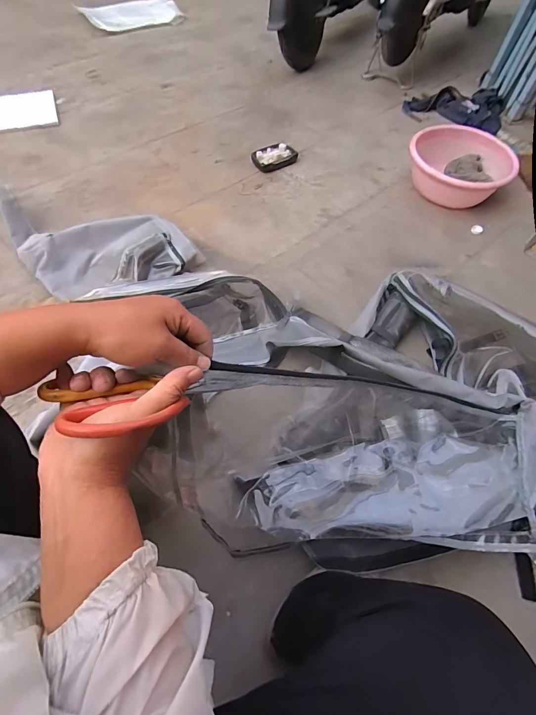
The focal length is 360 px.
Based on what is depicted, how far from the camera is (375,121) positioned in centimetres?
156.7

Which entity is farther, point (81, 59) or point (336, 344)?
point (81, 59)

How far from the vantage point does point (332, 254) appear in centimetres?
111.0

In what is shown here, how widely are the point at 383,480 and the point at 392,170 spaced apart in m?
1.251

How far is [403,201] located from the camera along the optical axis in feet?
4.216

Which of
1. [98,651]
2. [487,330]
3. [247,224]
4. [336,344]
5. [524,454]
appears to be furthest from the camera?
[247,224]

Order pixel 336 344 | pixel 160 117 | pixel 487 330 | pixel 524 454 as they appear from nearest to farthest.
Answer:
pixel 524 454
pixel 336 344
pixel 487 330
pixel 160 117

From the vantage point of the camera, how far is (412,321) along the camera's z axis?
0.938 metres

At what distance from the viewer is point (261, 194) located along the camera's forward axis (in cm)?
126.8

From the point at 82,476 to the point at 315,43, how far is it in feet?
7.254

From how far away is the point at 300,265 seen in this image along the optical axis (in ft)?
3.545

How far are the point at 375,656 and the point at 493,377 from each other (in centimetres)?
73.7

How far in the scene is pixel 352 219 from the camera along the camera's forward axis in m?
1.221

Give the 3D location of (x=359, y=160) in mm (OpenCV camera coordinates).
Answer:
(362, -777, 1436)

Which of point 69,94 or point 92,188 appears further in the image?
point 69,94

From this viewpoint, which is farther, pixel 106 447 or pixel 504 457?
pixel 504 457

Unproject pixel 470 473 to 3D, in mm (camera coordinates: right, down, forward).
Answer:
(338, 195, 607)

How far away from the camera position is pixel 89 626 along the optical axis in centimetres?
21.3

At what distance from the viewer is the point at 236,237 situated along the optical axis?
1125mm

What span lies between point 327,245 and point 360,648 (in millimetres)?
1035

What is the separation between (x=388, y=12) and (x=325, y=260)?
49.82 inches

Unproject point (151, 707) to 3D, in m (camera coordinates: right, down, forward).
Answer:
(-0.064, 0.193, 0.200)

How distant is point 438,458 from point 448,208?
3.272 ft
